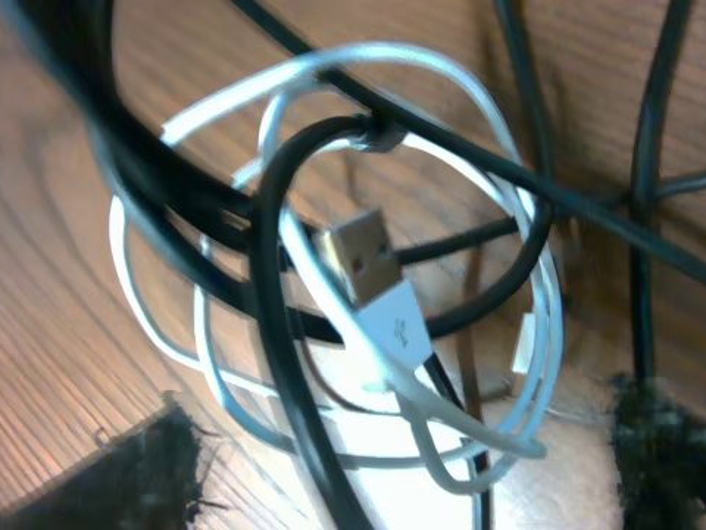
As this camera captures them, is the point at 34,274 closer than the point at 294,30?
No

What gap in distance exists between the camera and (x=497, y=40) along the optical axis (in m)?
0.143

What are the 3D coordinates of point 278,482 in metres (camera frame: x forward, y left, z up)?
(0.171, 0.026, -0.077)

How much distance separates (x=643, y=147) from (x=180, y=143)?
0.542 ft

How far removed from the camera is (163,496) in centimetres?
8.7

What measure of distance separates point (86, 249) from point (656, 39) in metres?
0.230

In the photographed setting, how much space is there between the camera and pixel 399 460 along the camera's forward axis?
0.152 meters

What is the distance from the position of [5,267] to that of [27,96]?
0.275ft

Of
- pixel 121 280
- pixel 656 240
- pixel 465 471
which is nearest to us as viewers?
pixel 656 240

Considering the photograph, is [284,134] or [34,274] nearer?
[284,134]

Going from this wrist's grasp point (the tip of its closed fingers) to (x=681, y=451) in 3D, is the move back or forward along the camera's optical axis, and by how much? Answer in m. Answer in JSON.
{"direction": "back", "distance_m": 0.025}

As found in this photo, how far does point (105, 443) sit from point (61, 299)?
2.67 inches

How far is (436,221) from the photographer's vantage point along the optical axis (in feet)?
0.491

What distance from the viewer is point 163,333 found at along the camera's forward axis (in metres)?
0.197

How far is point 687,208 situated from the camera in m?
0.119

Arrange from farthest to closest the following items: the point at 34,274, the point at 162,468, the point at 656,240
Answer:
the point at 34,274 > the point at 656,240 > the point at 162,468

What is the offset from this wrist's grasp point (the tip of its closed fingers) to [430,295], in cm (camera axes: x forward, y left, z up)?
(5.5, -1.7, 2.5)

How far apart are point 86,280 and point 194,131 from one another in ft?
0.278

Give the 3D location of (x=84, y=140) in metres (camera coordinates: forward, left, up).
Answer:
(0.224, 0.121, 0.056)

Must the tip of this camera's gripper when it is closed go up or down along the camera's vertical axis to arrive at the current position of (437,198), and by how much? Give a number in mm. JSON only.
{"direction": "up", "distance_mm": 56}

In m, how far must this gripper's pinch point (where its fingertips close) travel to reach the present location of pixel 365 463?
0.069

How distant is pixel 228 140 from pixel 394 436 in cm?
12.4

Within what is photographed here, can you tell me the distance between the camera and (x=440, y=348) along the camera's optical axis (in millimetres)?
147

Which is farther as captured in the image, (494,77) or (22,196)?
(22,196)

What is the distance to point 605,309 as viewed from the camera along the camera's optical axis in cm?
12.7

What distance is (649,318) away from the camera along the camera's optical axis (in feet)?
0.402

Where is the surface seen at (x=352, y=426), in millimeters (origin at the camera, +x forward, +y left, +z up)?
(160, 0, -54)
